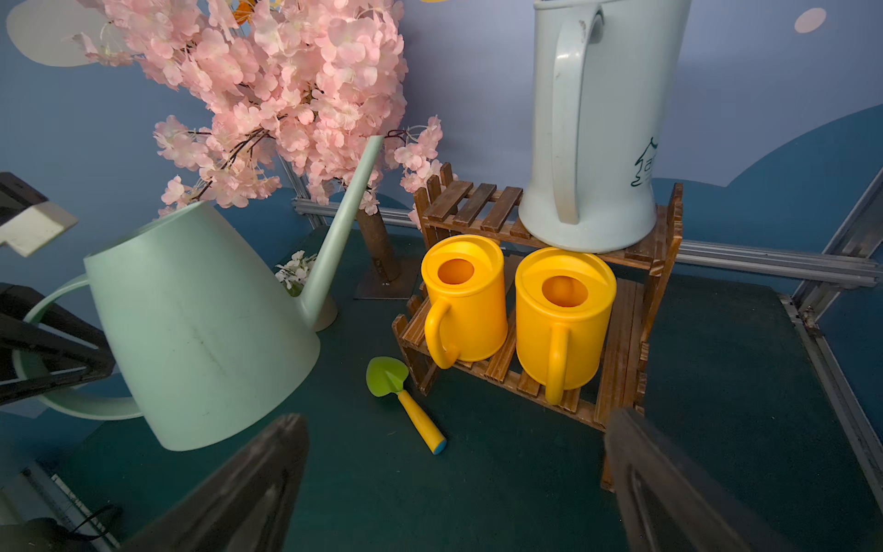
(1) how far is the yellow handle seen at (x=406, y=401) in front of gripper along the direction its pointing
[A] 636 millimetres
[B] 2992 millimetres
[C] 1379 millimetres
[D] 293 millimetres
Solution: D
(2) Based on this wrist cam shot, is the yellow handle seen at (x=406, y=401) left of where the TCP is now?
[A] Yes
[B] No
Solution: A
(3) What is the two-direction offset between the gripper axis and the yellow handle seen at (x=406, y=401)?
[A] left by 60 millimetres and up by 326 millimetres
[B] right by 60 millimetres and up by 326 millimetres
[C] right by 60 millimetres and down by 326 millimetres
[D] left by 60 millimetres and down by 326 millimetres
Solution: D
